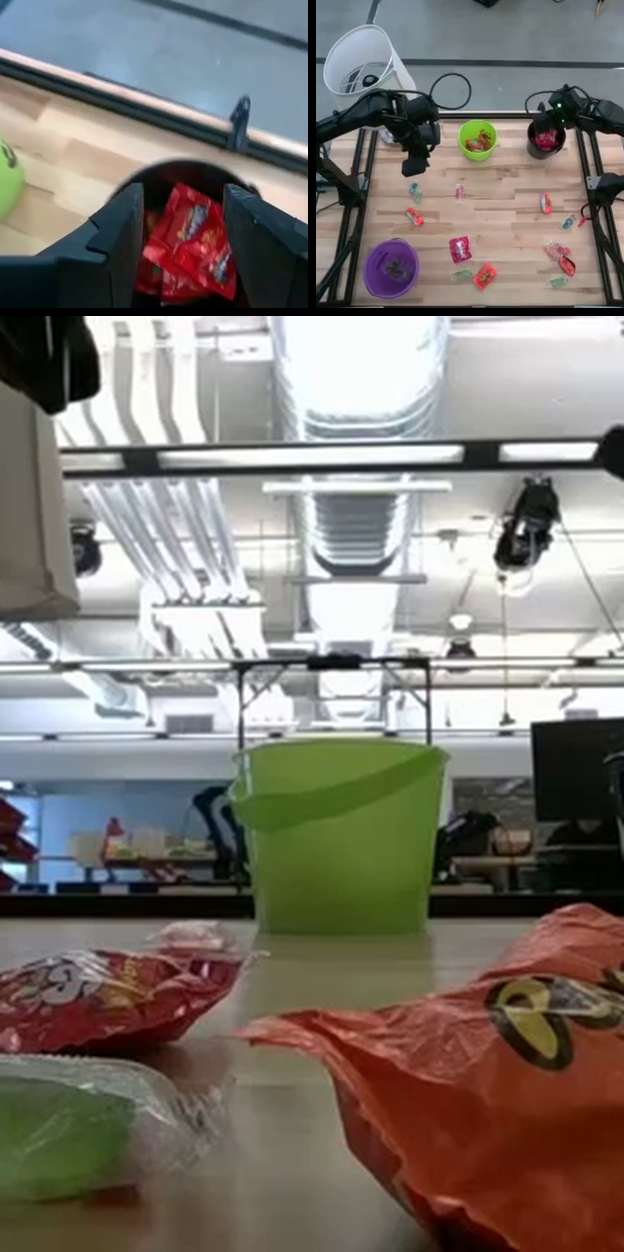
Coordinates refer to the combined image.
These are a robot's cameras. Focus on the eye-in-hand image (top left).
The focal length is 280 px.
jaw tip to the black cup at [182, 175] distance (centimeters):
15.3
